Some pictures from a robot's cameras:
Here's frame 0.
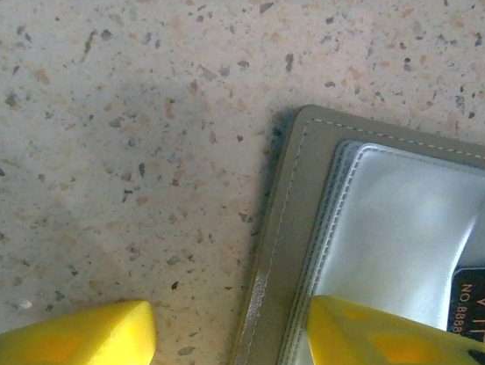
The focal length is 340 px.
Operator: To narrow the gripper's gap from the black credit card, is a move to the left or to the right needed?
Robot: right
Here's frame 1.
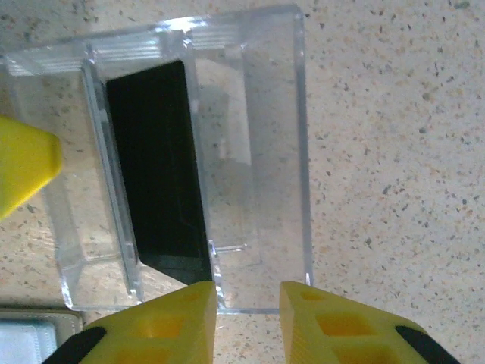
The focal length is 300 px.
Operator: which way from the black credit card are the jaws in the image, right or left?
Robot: right
